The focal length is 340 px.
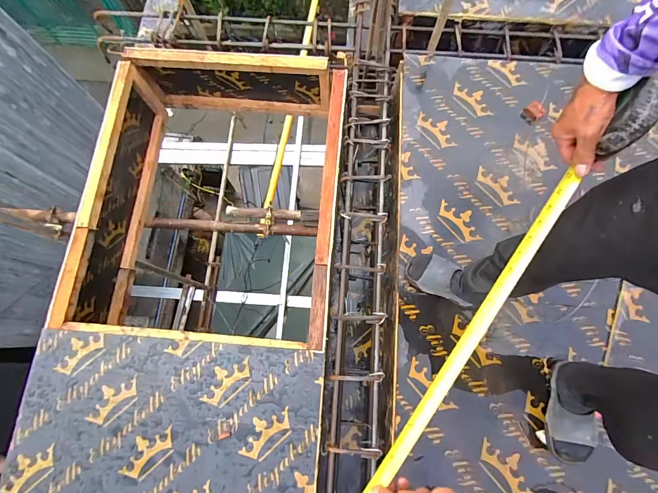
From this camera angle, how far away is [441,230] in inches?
42.40

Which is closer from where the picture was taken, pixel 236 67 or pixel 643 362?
pixel 643 362

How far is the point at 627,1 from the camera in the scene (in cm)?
127.9

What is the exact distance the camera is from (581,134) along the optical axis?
422 millimetres

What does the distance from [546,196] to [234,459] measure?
122.3 cm

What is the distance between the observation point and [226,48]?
132.4cm

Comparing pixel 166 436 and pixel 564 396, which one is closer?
pixel 564 396

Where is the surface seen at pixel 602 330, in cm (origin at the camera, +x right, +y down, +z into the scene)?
(79.4, 24.3, 98.2)

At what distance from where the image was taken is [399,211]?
3.562 ft

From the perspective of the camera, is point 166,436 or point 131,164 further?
point 131,164

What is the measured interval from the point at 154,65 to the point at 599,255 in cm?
159.6

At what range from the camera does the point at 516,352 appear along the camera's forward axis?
3.231 feet

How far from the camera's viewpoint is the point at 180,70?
139.0cm

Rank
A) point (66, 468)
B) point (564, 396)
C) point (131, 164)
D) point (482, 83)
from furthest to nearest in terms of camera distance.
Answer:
point (131, 164), point (482, 83), point (66, 468), point (564, 396)

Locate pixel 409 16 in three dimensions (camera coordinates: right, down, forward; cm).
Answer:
(31.3, -89.9, 131.9)

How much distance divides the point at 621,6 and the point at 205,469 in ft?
6.96

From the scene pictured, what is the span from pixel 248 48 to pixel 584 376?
1.49 metres

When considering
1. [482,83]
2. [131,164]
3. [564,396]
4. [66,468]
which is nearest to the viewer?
[564,396]

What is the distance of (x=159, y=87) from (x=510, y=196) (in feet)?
4.98

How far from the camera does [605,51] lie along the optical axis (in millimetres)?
373

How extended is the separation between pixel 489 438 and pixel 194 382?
84.2 centimetres

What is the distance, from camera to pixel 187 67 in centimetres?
135.8

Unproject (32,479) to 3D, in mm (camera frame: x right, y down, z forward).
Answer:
(-822, 647, 936)
